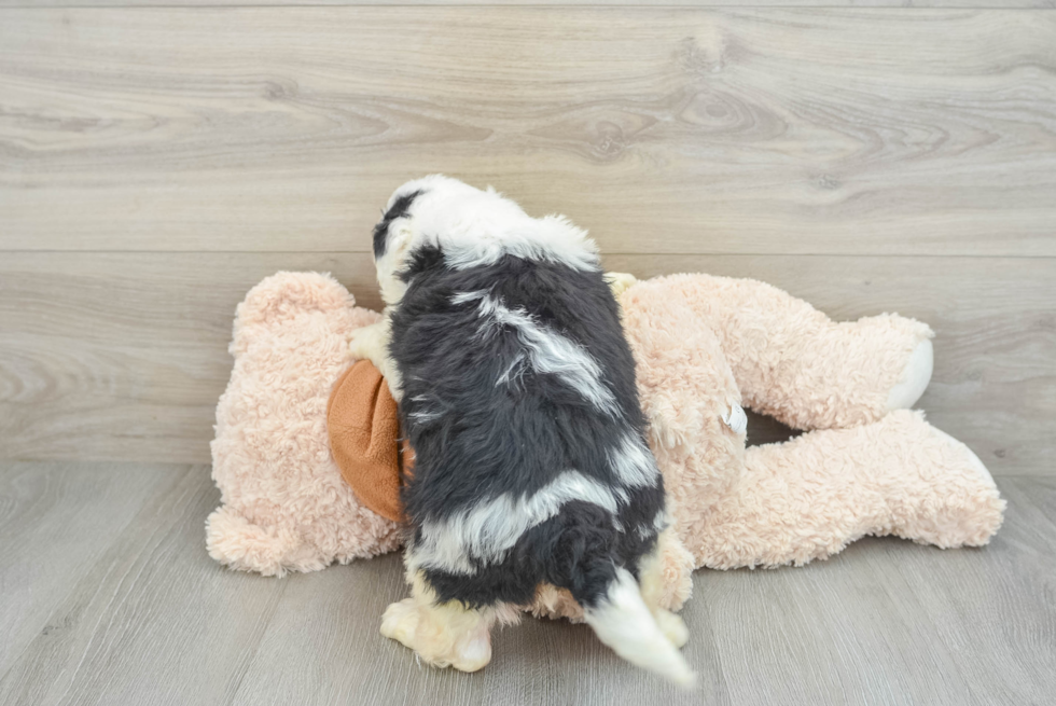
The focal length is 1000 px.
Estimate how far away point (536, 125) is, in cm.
69.9
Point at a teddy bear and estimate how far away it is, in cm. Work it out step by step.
Pixel: (692, 407)
Edge pixels: (218, 429), (988, 472)
Apparent span = sqrt((988 - 218)**2 + (472 - 429)**2) = 771 px
True span ~ 51.8 cm
Distance = focal length * true span / apparent span = 1000 * 51.8 / 771 = 67.2 cm
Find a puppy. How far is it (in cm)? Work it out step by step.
Pixel: (515, 430)
Edge pixels: (450, 180), (627, 659)
Apparent span = sqrt((627 - 450)**2 + (659 - 180)**2) = 511 px
True span ~ 27.8 cm
Distance = focal length * true span / apparent span = 1000 * 27.8 / 511 = 54.4 cm
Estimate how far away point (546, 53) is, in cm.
68.4
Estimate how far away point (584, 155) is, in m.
0.706
